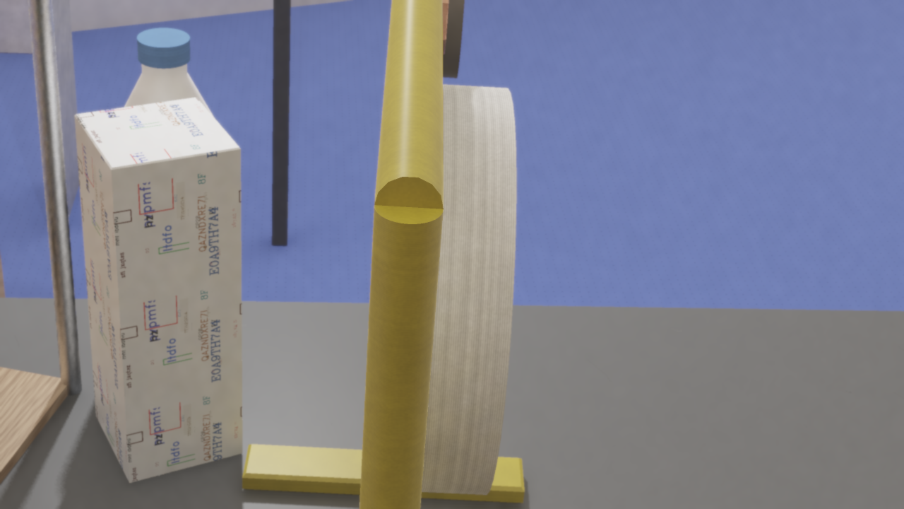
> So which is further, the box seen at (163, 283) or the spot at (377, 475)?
box seen at (163, 283)
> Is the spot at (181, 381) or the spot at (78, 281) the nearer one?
spot at (181, 381)
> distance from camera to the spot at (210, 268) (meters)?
0.74
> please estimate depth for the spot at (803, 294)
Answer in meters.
2.88
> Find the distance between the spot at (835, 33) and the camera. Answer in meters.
4.24
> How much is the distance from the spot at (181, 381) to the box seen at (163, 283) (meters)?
0.07
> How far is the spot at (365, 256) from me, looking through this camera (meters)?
2.89
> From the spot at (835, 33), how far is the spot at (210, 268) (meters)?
3.79
